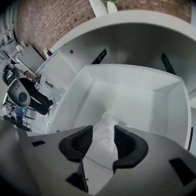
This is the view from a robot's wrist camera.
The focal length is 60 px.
How far is the surface at (113, 56) beyond the surface at (151, 51) as seen from the camera in centimeters? Round it. Reply in plain English.
The surface at (113, 56) is farther by 17 centimetres.
Quick one: depth of the surface at (109, 58) in centimeters? Round it. Reply in plain English.
About 37 centimetres.
At what distance from the camera does the surface at (67, 53) appear in centimeters? Round it. Reply in plain English.
It's about 59 centimetres away.
From where this photo was taken, how far away is the surface at (57, 64) in centimeters? Round it. Reply in plain English.
56 centimetres or so.
How far from the camera would you say the surface at (74, 67) is in centimeters? Round it. Reply in plain English.
The camera is 75 centimetres from the surface at (74, 67).
If you stretched a string from the surface at (121, 58) straight to the surface at (113, 56), how long would it be in centimeters? Round it. Reply in plain English.
My estimate is 6 centimetres.
In three-dimensional space, how far apart are the surface at (74, 67) and the surface at (67, 53) in centimeters? Round it. Reply in plain English.
It's about 21 centimetres.
What is the depth value of the surface at (121, 58) in centimeters? Round it. Reply in plain English.
That's 31 centimetres.
